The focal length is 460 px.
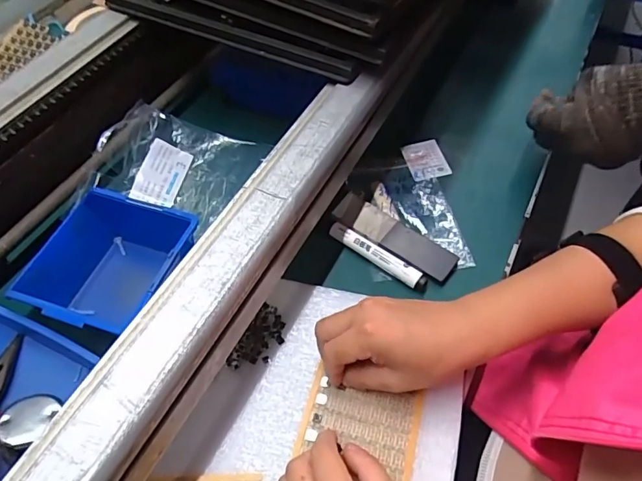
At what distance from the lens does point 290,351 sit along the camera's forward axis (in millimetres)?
385

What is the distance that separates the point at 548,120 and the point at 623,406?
49.3cm

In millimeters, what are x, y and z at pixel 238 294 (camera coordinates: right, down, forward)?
(-55, 36, 303)

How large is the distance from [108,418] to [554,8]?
78.0 centimetres

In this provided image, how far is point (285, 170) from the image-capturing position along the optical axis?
1.170 ft

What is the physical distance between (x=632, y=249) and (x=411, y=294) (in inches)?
6.92

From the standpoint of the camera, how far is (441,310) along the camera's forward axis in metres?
0.333

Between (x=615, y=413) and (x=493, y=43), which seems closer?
(x=615, y=413)

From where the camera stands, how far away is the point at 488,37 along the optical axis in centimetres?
62.2

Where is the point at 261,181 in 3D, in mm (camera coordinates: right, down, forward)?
(-46, -45, 349)

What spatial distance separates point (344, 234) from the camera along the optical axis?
1.468ft

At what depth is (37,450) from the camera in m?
0.249

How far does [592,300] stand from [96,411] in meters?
0.336

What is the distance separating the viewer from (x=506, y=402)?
1.295 ft

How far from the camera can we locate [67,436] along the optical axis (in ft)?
0.814

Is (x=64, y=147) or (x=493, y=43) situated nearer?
(x=64, y=147)

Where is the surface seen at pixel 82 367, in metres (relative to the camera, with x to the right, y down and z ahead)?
(-0.199, 0.106, 0.381)

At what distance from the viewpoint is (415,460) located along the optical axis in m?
0.335

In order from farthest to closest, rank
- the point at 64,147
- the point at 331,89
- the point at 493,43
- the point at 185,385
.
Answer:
the point at 493,43
the point at 64,147
the point at 331,89
the point at 185,385

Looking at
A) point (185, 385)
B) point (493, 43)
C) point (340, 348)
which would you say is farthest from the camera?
point (493, 43)

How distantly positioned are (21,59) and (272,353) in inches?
18.90

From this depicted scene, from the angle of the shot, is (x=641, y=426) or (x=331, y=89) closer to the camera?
(x=641, y=426)

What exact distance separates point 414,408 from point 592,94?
491mm
